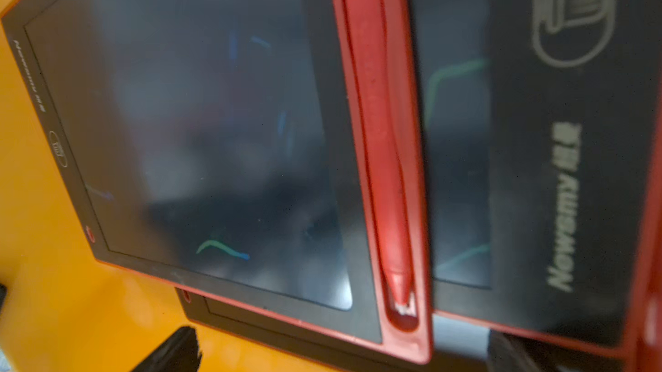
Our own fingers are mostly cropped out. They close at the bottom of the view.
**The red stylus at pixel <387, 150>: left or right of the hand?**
Right

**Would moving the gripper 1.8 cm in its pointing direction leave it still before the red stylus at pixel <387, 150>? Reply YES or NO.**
NO

